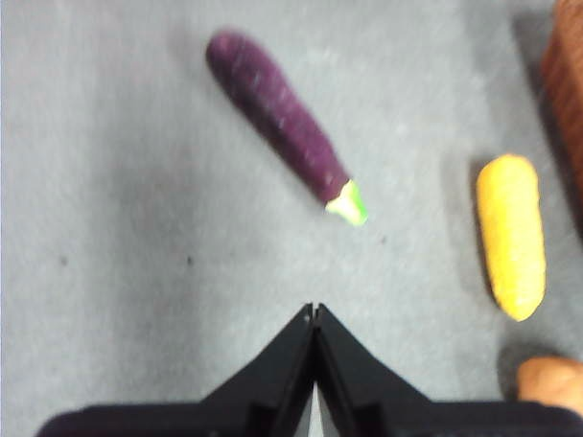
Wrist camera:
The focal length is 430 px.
Q1. Which direction, left or right, would you tug the brown potato to get it nearer the middle of the image?
A1. Left

Q2. A person facing the same way as the camera: which side of the brown potato is the green cap at pixel <348, 205> on for them, right or left?
A2. Left

Q3. If this image were mirrored top-to-bottom, would the eggplant then be to the right or left of the green cap at pixel <348, 205>?
A3. Left

Q4. Taking the top-left corner as the origin, which would have the minimum y pixel coordinate, the eggplant or the green cap at pixel <348, 205>?
A4. The eggplant

